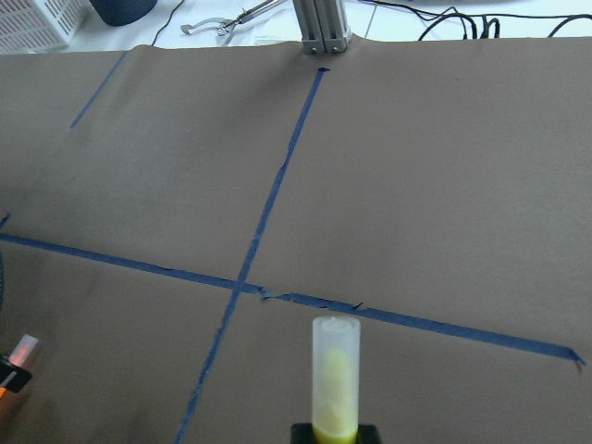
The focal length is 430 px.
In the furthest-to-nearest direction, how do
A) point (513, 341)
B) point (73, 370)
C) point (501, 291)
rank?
point (73, 370), point (501, 291), point (513, 341)

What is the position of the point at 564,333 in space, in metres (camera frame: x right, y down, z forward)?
(0.222, 0.094, 0.354)

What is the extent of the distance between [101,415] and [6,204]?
391mm

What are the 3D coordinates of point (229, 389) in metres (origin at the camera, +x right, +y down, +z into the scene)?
(-0.063, 0.159, 0.400)

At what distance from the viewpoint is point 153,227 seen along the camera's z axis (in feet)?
1.760

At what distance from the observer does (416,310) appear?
0.396 metres

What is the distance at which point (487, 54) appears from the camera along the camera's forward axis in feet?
1.799

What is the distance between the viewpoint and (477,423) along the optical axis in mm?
335

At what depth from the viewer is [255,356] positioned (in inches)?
16.20

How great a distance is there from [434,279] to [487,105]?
234mm

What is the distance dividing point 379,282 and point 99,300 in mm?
321

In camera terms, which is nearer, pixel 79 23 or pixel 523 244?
pixel 523 244

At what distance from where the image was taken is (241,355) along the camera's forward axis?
415mm

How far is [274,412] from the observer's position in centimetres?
37.9

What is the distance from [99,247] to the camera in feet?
1.775

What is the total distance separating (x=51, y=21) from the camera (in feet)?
3.336

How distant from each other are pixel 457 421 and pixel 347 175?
0.277 m

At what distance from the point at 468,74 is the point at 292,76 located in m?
0.240

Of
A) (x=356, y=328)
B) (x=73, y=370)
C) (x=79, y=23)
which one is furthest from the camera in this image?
(x=79, y=23)

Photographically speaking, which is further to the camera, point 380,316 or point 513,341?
point 380,316

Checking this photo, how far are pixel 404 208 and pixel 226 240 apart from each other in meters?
0.204

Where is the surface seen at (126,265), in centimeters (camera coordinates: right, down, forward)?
(-20.6, 5.4, 51.5)

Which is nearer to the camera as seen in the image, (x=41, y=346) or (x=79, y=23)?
(x=41, y=346)
